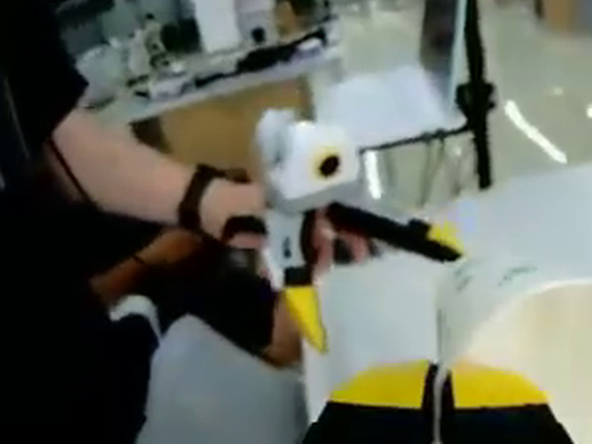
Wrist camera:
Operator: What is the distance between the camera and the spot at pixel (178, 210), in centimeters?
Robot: It's about 42 cm away.
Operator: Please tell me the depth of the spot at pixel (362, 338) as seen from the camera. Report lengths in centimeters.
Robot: Depth: 53 cm.
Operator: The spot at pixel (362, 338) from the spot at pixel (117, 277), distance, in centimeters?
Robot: Best guess: 61 cm.
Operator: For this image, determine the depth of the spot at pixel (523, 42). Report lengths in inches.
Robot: Around 153 in.
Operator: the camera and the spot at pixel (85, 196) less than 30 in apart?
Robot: yes
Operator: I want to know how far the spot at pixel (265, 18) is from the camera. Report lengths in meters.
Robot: Estimated at 5.53 m.
